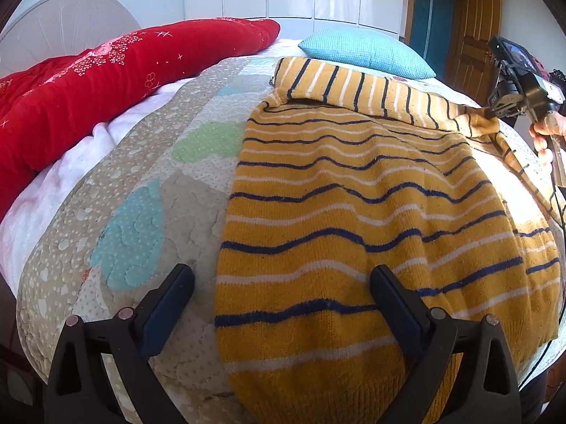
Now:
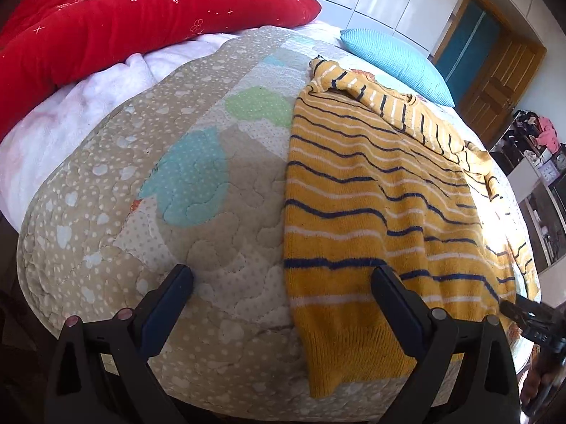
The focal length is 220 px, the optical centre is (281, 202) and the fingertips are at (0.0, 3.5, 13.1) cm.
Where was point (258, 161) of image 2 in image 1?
[198, 204]
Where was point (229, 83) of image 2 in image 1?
[180, 128]
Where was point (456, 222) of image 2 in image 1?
[469, 197]
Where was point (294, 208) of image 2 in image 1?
[227, 253]
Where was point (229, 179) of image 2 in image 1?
[165, 234]
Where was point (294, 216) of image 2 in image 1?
[226, 262]
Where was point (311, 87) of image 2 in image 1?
[266, 102]
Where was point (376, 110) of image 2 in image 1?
[348, 106]
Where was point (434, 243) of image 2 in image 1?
[442, 240]
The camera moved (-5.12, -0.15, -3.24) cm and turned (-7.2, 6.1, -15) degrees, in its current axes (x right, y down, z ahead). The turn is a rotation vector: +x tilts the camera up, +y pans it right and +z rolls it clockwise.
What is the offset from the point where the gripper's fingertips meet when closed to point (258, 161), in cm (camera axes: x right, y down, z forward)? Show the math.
Match in image 1: (198, 204)
Lens distortion: small
With the camera's turn undone = (198, 204) rotated by (7.2, -6.1, 15) degrees = (175, 150)
Disparity in x = 175 - 258 = -83 px
Pixels from centre = 175 - 281 = -106 px
Depth = (focal length · move right - pixels from centre · move ahead) / disparity = (220 · (-5.12) - (-106) · (-3.24)) / (-83) = (-1126.4 - 343.44) / (-83) = -1469.84 / (-83) = 17.7 cm
Right of the camera = (x - centre x) · depth / focal length = (258 - 281) · 17.7 / 220 = -1.9 cm
Down from the camera = (y - centre y) · depth / focal length = (161 - 202) · 17.7 / 220 = -3.3 cm
Offset = (right, down, depth) - fingertips = (-1.9, -3.3, 17.7) - (0.0, 3.5, 13.1) = (-1.9, -6.8, 4.6) cm
Would closing now pinch that exact spot? no
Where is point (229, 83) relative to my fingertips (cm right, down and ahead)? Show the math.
Match in image 1: (180, 128)
Lens distortion: too large to triangulate
Depth ≈ 24.4 cm
Right of the camera ≈ -6.5 cm
Down from the camera ≈ -15.1 cm
Offset = (right, down, depth) - fingertips = (-6.5, -15.1, 24.4) - (0.0, 3.5, 13.1) = (-6.5, -18.6, 11.3) cm
Would closing now pinch that exact spot? no
